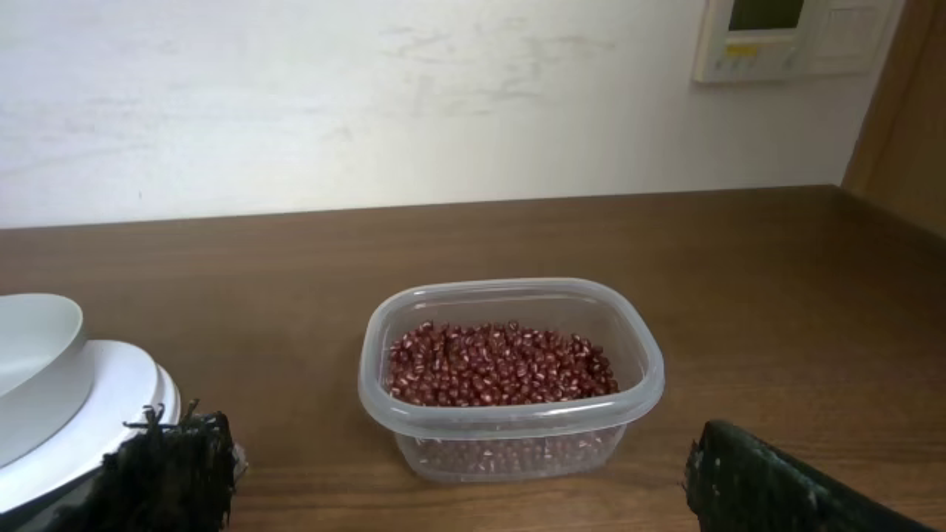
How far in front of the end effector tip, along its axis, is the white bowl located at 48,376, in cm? 12.5
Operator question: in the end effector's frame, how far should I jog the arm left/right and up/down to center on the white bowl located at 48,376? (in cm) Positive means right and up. -21.7, -8.2
